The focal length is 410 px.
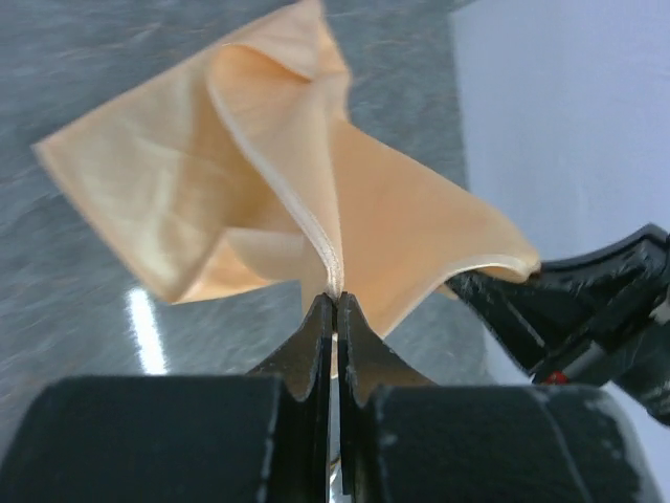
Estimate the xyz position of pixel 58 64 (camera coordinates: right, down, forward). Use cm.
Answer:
(-22.7, -15.1, 32.5)

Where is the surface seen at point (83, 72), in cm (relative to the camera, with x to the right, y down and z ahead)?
(-21.3, -14.9, 33.5)

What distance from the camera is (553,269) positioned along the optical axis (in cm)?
23.6

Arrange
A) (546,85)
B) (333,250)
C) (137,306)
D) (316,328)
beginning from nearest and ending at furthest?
(316,328)
(333,250)
(137,306)
(546,85)

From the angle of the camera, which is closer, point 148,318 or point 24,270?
point 24,270

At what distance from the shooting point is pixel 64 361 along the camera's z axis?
0.331 m

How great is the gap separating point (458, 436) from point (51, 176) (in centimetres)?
38.6

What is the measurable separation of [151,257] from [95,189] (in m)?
0.063

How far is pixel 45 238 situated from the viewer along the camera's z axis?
0.321m

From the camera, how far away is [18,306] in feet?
1.022

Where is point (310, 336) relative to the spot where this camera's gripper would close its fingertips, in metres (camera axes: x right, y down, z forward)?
(-0.006, 0.002, -0.046)

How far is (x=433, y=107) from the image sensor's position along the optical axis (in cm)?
63.7

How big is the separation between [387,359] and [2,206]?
346 mm

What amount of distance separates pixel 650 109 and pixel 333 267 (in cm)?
60.1

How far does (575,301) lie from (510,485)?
0.219m

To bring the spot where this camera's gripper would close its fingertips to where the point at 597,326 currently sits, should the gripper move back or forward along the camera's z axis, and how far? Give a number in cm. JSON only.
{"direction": "forward", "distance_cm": 5.9}

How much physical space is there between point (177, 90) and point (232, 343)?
0.248 meters

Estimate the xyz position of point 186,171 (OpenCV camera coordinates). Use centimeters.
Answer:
(-11.8, -6.3, 31.3)

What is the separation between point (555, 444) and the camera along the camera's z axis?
0.101 ft

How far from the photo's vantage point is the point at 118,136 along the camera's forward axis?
0.991 feet

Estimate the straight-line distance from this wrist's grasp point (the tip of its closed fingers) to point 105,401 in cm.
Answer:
11.8

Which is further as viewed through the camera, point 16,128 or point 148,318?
point 148,318

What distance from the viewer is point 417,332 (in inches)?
24.46

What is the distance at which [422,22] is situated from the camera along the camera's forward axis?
2.020 feet

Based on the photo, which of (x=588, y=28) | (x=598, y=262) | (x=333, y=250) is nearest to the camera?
(x=333, y=250)

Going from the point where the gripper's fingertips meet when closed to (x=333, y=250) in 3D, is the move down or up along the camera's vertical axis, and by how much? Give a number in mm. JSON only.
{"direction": "up", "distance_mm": 19}

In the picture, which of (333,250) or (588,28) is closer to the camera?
(333,250)
